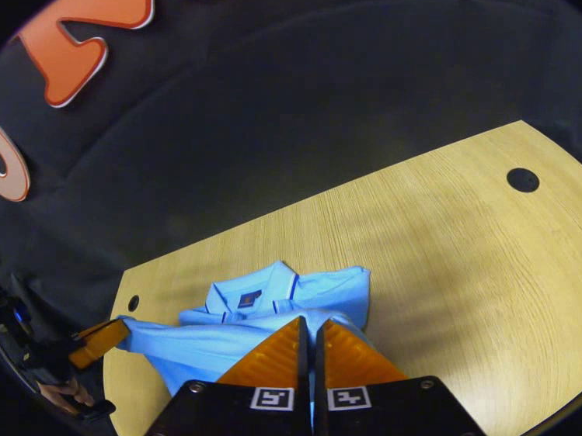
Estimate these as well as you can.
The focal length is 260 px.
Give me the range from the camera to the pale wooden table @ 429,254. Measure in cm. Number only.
26
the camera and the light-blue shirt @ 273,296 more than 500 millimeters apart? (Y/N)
N
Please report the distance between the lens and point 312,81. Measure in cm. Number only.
24
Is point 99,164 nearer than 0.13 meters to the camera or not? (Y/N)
N
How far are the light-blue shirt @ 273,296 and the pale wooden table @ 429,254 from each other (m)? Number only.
0.20
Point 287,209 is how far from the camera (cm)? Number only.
44
